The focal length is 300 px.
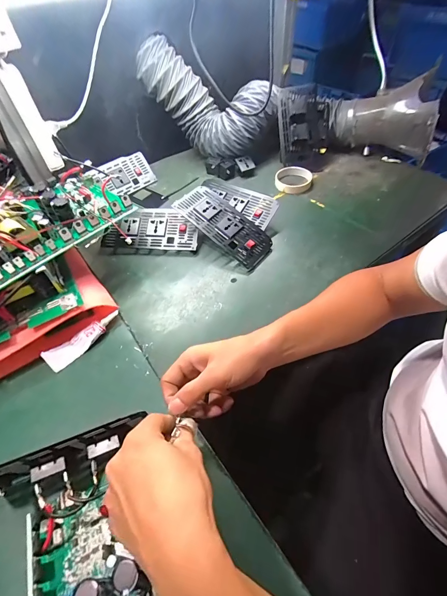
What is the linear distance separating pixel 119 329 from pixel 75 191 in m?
0.27

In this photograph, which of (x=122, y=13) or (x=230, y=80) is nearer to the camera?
(x=122, y=13)

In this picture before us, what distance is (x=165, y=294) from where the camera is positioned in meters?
0.53

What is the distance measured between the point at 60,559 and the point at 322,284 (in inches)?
19.23

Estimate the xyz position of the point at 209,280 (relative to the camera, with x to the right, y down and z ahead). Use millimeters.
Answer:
(-25, -31, 536)

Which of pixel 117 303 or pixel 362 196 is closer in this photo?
pixel 117 303

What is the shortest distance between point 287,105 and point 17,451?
0.82m

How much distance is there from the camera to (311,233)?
590 millimetres

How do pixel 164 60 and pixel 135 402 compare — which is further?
pixel 164 60

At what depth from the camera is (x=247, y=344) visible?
33.2cm

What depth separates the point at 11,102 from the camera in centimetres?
51.9

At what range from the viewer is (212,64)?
858mm

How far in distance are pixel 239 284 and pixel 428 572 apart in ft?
1.70

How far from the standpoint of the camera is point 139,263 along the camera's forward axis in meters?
0.58

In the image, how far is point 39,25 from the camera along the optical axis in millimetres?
519

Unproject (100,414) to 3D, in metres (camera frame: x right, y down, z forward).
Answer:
(-0.164, 0.155, 0.398)

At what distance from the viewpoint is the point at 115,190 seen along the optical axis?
70.1 cm

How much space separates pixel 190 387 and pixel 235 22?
0.78 m

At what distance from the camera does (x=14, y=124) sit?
21.33 inches

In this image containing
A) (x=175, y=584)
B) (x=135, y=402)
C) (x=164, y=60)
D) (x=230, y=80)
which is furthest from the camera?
(x=230, y=80)

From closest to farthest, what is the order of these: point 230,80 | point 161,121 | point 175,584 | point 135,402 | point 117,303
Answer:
point 175,584 < point 135,402 < point 117,303 < point 161,121 < point 230,80

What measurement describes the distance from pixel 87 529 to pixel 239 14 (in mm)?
901

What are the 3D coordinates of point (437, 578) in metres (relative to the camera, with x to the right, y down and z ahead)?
(0.314, 0.411, 0.436)
